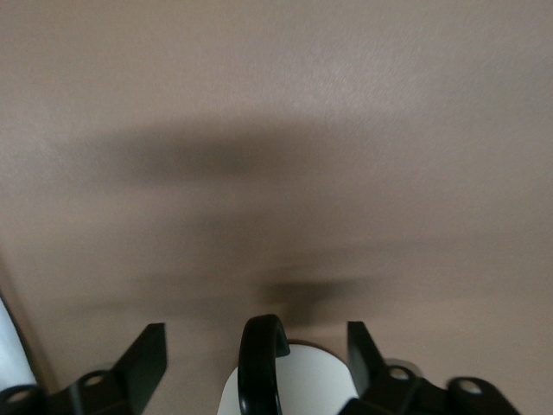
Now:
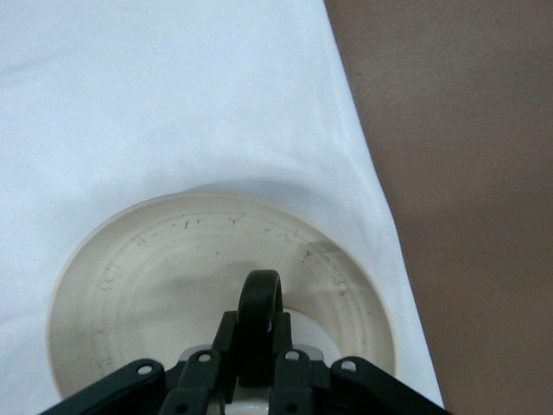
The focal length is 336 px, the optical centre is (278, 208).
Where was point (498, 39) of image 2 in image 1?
[124, 207]
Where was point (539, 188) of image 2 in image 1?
[175, 348]
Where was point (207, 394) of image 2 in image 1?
on the gripper
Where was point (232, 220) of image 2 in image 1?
out of view
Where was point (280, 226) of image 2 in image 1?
out of view
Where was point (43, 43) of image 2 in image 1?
out of view
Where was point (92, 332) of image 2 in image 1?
out of view
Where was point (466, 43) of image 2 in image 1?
[92, 206]
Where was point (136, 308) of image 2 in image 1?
out of view
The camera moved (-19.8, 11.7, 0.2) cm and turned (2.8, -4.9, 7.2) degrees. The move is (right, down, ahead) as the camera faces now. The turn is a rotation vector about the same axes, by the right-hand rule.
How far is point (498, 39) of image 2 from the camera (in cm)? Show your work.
Same point in image 1: (124, 207)
Lens distortion: small
With the camera's turn undone = (124, 207) rotated by (-2.8, 4.9, -7.2) degrees = (159, 240)
Shift in x = 159 - 498 = -339 px
Pixels from centre = 159 - 278 = -119 px
Depth = (focal length * move right - pixels from centre * move ahead) / shift = (336 * (-19.8) - (-119) * 0.2) / (-339) = (-6652.8 - (-23.8)) / (-339) = -6629 / (-339) = 19.6 cm
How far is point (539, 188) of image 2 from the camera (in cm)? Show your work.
Same point in image 1: (175, 348)
Lens distortion: small
With the camera's turn undone = (175, 348) rotated by (-2.8, 4.9, -7.2) degrees = (223, 375)
Shift in x = 223 - 539 = -316 px
Pixels from centre = 223 - 278 = -55 px
Depth = (focal length * move right - pixels from centre * move ahead) / shift = (336 * (-19.8) - (-55) * 0.2) / (-316) = (-6652.8 - (-11)) / (-316) = -6641.8 / (-316) = 21.0 cm
